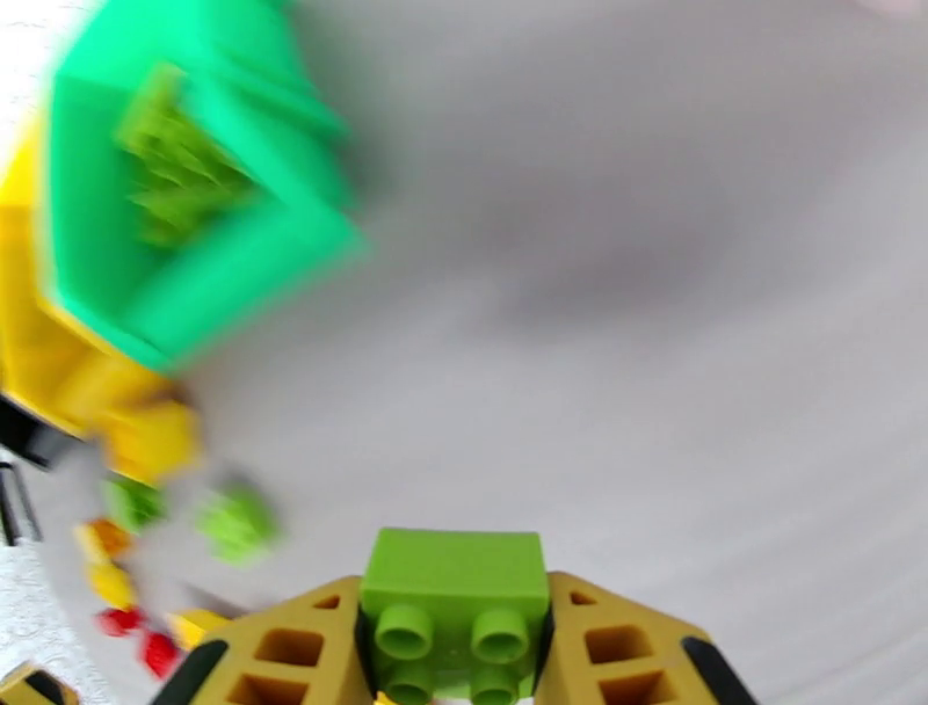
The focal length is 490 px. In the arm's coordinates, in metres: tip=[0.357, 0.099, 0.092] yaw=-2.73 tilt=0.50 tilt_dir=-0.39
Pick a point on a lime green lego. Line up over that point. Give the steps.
Lime green lego: pixel (456, 603)
Going straight down, the gripper lands at: (472, 599)
Gap right in the picture ≈ 0.004 m
Gap up in the picture ≈ 0.011 m
Picture right, in the arm's axes = (cos(yaw), sin(yaw)) = (cos(-2.73), sin(-2.73)) = (-0.916, -0.400)
Picture up, in the arm's axes = (-sin(yaw), cos(yaw)) = (0.400, -0.916)
Move = gap right · picture right + gap up · picture up = 0.004 · (-0.916, -0.400) + 0.011 · (0.400, -0.916) = (0.001, -0.012) m
New position = tip + move = (0.357, 0.099) + (0.001, -0.012) = (0.358, 0.087) m
Length of the move = √(0.001² + (-0.012)²) = 0.012 m
Lined up before the move (within 0.02 m)? 0.012 < 0.02, so yes
